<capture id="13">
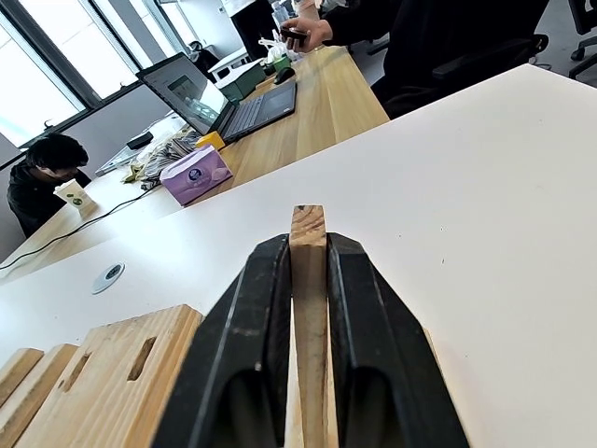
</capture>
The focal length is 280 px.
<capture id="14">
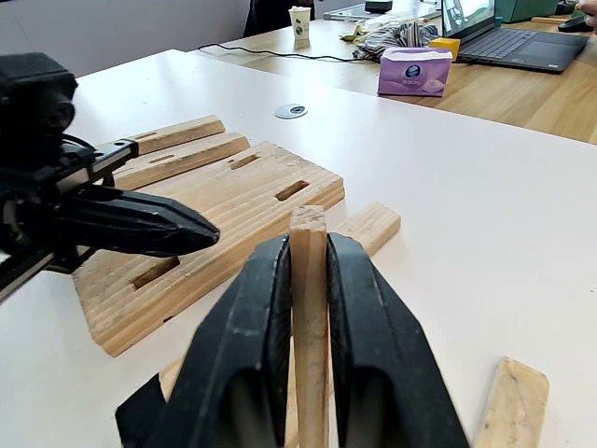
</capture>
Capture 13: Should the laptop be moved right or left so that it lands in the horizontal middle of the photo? Right
